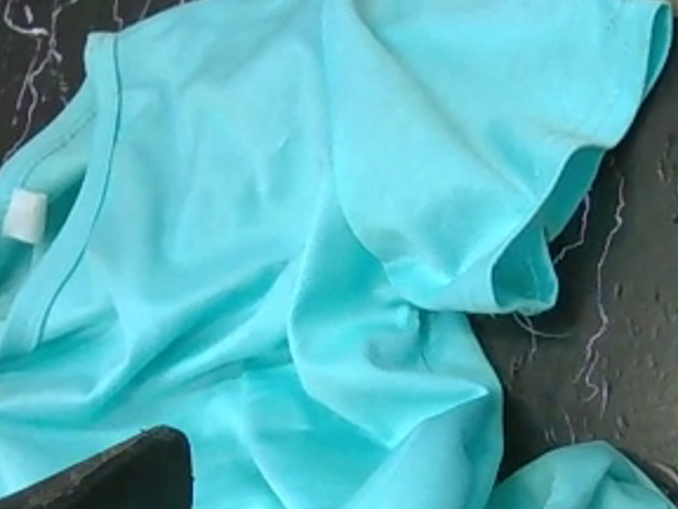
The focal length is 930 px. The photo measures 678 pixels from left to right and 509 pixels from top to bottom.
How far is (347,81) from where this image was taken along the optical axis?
32.0cm

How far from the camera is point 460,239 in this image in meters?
0.294

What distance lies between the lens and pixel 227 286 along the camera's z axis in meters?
0.362

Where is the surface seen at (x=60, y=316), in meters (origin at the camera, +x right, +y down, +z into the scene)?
(-0.112, 0.027, 0.403)

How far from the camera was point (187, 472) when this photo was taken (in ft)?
0.498

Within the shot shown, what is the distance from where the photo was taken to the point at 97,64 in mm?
431

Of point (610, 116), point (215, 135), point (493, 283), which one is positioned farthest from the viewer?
point (215, 135)

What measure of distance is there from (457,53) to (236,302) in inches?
4.86

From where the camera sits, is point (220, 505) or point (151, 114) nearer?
point (220, 505)

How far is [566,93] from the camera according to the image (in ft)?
1.025

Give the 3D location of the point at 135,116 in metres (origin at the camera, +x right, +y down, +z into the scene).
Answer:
(-0.083, -0.057, 0.415)

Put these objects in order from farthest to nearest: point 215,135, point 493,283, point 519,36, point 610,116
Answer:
1. point 215,135
2. point 519,36
3. point 610,116
4. point 493,283

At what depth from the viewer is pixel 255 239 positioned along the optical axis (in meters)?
0.362

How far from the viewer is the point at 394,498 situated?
0.238 m

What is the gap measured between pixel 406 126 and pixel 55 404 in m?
0.176

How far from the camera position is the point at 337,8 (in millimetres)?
342

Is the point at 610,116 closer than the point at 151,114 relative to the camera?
Yes

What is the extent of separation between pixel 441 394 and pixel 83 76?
26.6 cm

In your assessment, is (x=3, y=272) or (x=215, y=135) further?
(x=3, y=272)

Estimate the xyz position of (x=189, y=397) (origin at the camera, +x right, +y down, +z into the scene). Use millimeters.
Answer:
(-56, 55, 368)

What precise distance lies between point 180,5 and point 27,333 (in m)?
0.154

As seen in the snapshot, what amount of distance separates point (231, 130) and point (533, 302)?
0.469 feet

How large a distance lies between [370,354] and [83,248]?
15.5 centimetres
